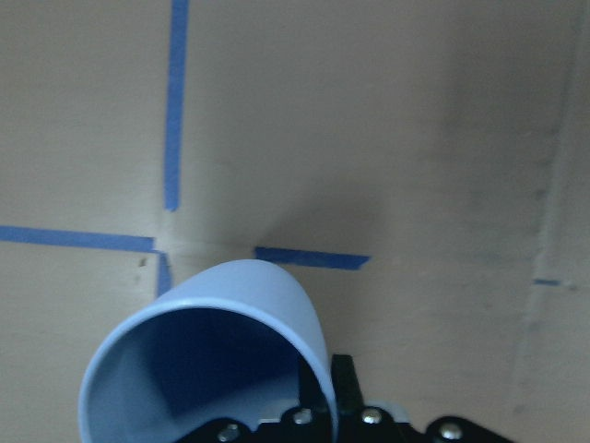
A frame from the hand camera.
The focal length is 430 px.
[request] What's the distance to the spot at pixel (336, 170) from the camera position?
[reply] Close to 26.5 cm.
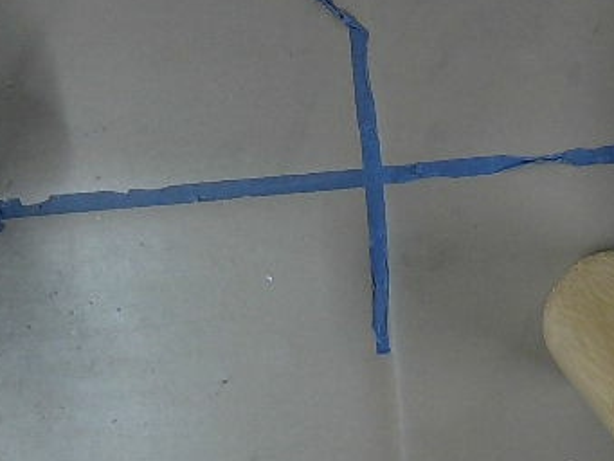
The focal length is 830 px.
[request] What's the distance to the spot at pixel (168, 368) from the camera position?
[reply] Close to 47.6 cm.
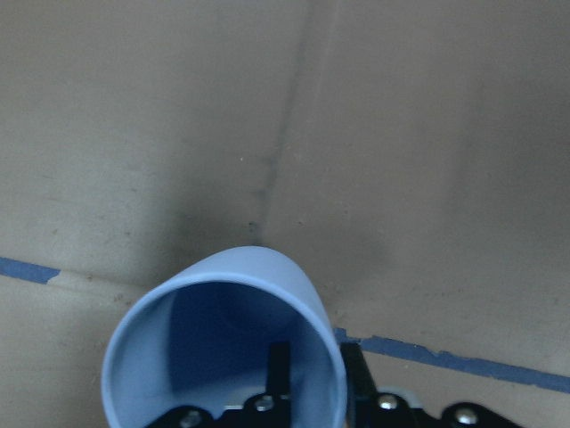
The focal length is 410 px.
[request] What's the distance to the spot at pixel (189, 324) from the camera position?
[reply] Close to 19.5 cm.
